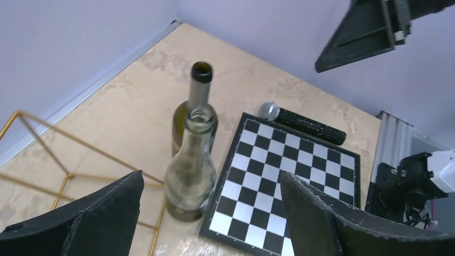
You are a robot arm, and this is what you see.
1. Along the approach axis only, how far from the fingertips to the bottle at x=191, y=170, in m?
Estimated 0.103m.
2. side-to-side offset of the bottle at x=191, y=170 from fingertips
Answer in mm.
Best guess: 36mm left.
